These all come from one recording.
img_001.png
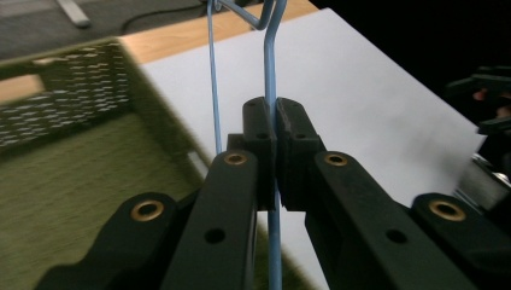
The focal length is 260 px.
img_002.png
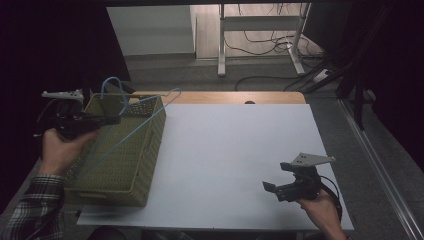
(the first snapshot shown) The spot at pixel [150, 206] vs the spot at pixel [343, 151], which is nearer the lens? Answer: The spot at pixel [150, 206].
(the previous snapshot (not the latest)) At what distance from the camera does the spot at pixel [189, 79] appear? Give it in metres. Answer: 0.440m.
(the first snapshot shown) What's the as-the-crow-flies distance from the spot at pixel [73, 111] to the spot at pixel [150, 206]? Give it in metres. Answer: 0.330m.
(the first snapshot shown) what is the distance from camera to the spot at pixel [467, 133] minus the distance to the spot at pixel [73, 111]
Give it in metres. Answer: 0.250m.
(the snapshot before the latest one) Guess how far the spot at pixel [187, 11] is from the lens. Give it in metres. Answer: 1.765m.
